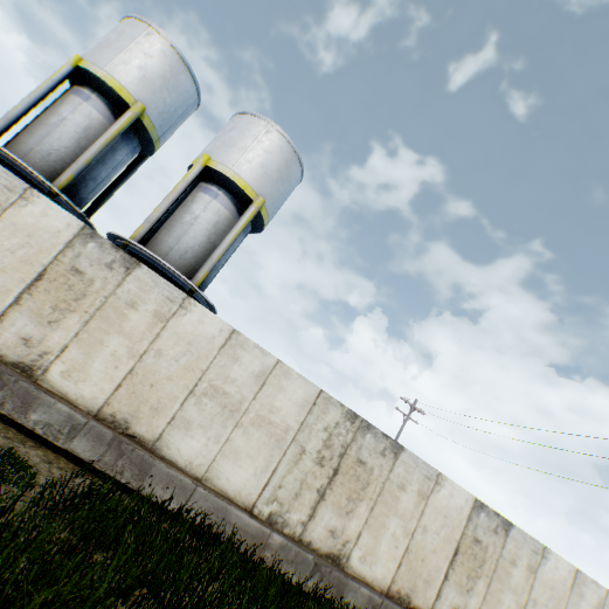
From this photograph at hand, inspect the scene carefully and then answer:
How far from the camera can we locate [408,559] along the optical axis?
335 inches

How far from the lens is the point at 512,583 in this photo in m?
9.23

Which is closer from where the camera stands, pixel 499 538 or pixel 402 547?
pixel 402 547

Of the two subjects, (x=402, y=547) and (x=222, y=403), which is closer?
(x=222, y=403)

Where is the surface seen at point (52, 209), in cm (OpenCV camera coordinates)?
(-505, -189, 747)

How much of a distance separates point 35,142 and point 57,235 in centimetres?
867

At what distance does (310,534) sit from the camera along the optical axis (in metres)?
7.94

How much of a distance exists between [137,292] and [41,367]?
2.19 metres

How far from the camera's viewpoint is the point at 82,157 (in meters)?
13.5

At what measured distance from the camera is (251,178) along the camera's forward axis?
15.1 meters

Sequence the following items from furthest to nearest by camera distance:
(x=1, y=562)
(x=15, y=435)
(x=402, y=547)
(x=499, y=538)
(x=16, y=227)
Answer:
(x=499, y=538)
(x=402, y=547)
(x=16, y=227)
(x=15, y=435)
(x=1, y=562)

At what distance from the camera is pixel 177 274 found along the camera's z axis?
43.9 feet

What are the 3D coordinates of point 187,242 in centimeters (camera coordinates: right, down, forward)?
(-448, -236, 1431)

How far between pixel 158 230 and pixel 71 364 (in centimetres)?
837

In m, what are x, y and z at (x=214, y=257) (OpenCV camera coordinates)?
(-3.46, -1.78, 14.34)

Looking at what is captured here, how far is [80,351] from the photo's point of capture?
721 centimetres

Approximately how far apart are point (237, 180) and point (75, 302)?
9153mm

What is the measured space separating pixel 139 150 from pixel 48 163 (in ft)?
12.7

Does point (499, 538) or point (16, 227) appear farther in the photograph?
point (499, 538)

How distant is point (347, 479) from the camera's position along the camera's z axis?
27.5ft

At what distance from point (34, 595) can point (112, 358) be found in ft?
15.4

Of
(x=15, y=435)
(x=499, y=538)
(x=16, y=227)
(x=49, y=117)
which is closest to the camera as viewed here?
(x=15, y=435)

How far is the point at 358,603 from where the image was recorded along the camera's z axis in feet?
26.2
